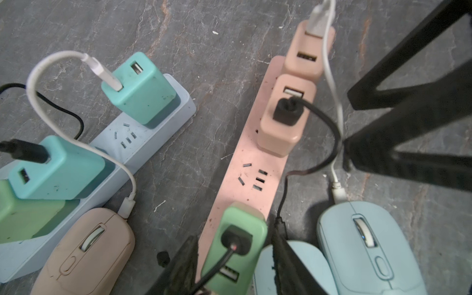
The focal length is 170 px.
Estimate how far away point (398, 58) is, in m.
0.099
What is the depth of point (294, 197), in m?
0.158
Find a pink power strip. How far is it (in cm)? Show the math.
Pixel: (252, 158)
Endpoints: (229, 164), (278, 183)
Size in pixels = sqrt((278 - 229)**2 + (183 - 164)**2) = 53 px
True size ~ 4.4 cm
Depth = focal length * true size / size in pixels = 170 * 4.4 / 53 = 14.1 cm
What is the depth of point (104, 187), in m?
0.157
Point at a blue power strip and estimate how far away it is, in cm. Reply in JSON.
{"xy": [153, 133], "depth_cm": 16.0}
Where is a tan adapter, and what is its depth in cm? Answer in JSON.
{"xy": [304, 56], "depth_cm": 11.0}
